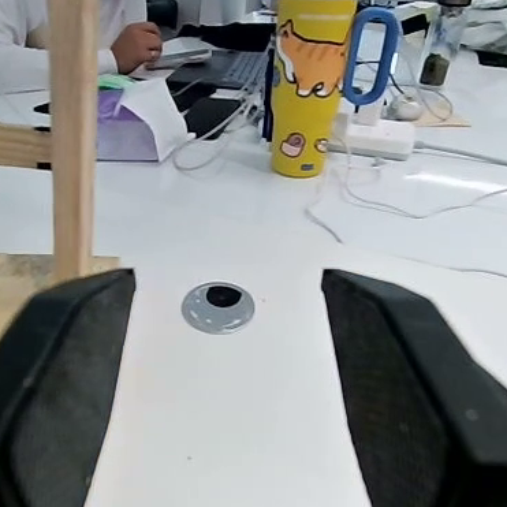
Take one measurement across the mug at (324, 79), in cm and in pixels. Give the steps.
Real span ≈ 13.3 cm
Endpoints: (274, 75), (387, 84)
Span in pixels = √((387 - 274)² + (84 - 75)²) = 113 px
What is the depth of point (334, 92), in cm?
47.1
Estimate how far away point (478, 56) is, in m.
1.15
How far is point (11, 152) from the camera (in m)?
0.24
